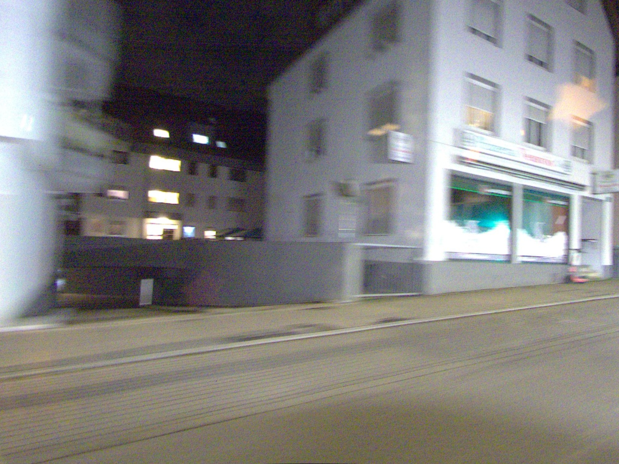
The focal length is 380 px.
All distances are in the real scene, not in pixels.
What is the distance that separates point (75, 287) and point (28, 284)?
20.7 metres

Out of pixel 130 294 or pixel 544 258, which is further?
pixel 130 294

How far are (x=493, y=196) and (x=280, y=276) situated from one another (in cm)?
768

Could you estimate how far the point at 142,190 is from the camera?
3188 centimetres

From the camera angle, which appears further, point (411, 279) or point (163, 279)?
point (163, 279)

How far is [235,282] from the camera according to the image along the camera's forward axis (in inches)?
638

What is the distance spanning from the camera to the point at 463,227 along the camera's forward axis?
1162cm

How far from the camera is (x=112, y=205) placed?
101 ft

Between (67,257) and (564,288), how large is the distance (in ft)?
77.1

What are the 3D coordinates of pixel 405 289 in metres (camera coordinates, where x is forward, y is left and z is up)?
(11.09, -2.81, -1.62)

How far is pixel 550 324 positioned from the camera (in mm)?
7286

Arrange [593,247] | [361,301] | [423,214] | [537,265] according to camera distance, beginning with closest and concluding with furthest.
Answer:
[361,301]
[423,214]
[537,265]
[593,247]

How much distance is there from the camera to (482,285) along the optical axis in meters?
11.8

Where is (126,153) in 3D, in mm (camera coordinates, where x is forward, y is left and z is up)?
(31340, 14944, 6139)

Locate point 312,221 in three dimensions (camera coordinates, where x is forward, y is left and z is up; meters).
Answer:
(16.32, -0.15, 0.42)

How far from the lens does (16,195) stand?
7.36 m

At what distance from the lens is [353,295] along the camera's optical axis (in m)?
9.39

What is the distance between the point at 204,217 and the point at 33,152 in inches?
1122

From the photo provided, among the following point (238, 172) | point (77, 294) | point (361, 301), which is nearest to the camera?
point (361, 301)

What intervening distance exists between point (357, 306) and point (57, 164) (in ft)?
23.6

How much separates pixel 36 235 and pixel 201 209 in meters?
24.3

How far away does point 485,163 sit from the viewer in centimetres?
1158

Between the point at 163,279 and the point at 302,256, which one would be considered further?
the point at 163,279
